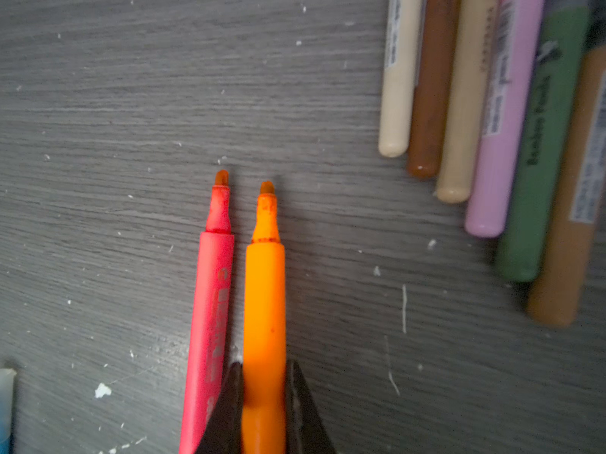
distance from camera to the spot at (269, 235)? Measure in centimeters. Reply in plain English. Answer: Estimated at 9.3cm.
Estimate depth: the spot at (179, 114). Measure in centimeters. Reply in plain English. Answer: The spot at (179, 114) sits about 12.2cm away.
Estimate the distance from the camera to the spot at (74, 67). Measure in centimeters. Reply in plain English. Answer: 13.6cm, roughly.
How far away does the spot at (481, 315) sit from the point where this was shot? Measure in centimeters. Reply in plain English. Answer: It's about 9.8cm away.
